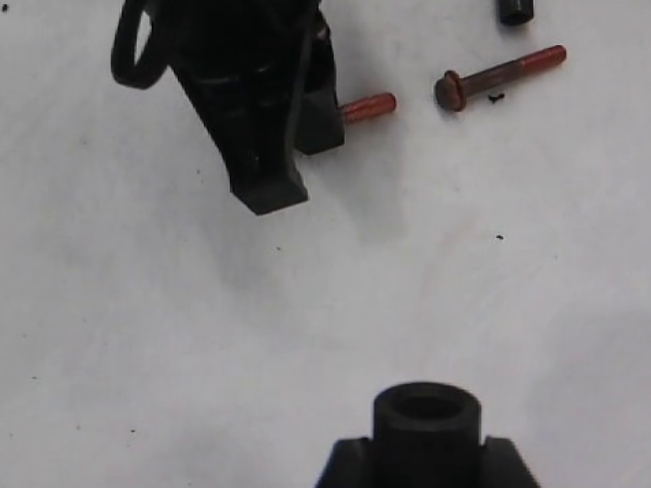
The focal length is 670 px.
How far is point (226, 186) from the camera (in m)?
0.333
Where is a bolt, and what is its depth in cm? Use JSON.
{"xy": [453, 88], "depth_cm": 34.1}
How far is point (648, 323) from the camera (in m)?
0.373
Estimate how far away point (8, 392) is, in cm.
31.1
